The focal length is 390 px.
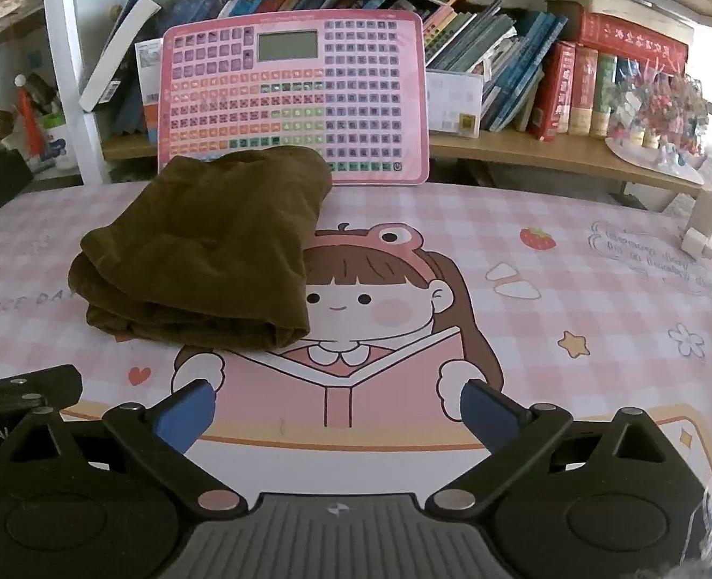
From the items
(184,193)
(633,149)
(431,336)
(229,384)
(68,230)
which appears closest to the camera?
(229,384)

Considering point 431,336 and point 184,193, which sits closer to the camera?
point 431,336

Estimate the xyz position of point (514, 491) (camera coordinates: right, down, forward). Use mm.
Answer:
(26, 33, 56)

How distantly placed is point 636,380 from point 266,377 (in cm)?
25.2

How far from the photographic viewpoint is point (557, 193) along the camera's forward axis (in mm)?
491

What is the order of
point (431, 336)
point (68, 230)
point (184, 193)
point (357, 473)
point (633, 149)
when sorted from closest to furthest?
point (357, 473)
point (431, 336)
point (184, 193)
point (68, 230)
point (633, 149)

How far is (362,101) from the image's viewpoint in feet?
1.349

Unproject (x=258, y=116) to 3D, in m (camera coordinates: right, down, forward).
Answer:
(-0.107, -0.193, 0.410)

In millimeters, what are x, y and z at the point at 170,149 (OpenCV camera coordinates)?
(-214, -163, 411)

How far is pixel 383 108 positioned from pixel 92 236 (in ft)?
1.062

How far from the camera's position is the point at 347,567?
0.140 ft

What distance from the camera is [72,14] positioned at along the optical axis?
32.4cm

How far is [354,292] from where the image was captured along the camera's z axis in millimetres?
296

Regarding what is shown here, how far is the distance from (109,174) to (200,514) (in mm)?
586

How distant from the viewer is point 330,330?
0.871 feet

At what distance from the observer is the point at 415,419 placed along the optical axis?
0.697 ft

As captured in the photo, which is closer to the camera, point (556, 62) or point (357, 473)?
point (357, 473)

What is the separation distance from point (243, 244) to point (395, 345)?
0.117m

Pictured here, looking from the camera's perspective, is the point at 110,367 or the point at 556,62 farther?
the point at 556,62

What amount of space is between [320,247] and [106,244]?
6.92 inches

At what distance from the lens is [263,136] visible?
415 millimetres

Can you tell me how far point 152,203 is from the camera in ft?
0.949

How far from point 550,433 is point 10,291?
0.440 m
